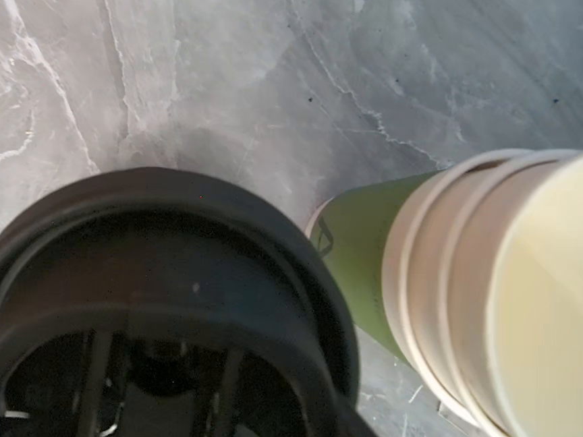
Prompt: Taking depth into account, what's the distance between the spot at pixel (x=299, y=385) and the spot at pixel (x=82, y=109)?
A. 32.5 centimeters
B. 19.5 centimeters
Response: B

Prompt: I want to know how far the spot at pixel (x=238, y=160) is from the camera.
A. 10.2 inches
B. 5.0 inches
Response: A

